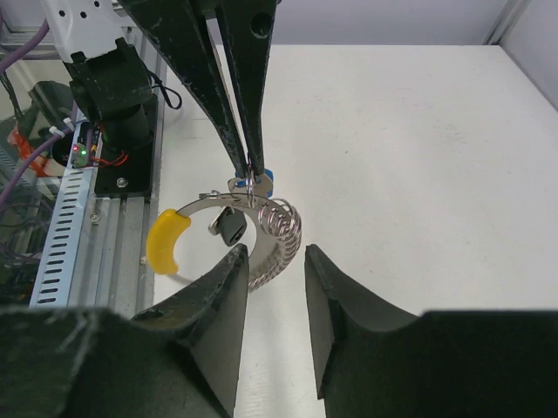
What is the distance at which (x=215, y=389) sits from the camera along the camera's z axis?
0.236 feet

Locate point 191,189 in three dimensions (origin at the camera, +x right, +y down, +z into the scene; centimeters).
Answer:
(-11.9, -2.9, 45.3)

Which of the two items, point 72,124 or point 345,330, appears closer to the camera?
point 345,330

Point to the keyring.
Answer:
(281,228)

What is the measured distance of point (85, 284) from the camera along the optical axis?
1.224 feet

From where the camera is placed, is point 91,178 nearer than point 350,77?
Yes

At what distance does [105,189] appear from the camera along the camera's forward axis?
1.429 ft

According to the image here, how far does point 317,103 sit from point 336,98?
0.123 feet

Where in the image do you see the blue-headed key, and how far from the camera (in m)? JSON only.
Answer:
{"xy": [265, 179], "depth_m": 0.177}

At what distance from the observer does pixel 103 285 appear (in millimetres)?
374

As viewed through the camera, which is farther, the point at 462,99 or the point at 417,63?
the point at 417,63

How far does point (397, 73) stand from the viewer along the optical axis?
2.105ft

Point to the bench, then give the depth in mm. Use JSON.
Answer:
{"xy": [418, 157], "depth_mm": 522}

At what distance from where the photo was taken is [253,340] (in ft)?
1.160

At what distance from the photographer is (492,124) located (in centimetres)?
58.3

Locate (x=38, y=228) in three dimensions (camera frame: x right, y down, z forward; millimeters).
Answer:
(-615, 44, 855)

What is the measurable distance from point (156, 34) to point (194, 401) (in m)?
0.106

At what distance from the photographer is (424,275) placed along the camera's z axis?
1.352 ft

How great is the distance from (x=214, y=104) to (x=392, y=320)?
4.20 inches

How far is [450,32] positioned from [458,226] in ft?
1.772
